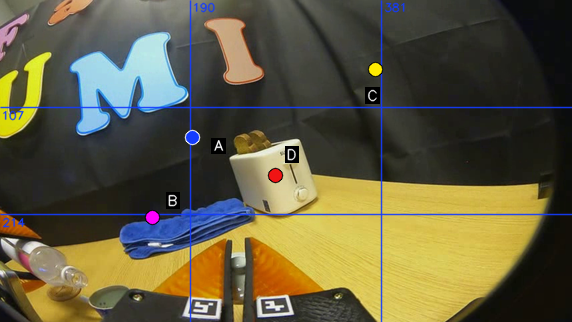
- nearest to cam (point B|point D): point D
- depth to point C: 55.2 centimetres
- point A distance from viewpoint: 61.7 centimetres
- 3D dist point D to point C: 46.9 centimetres
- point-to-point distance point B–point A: 32.3 centimetres
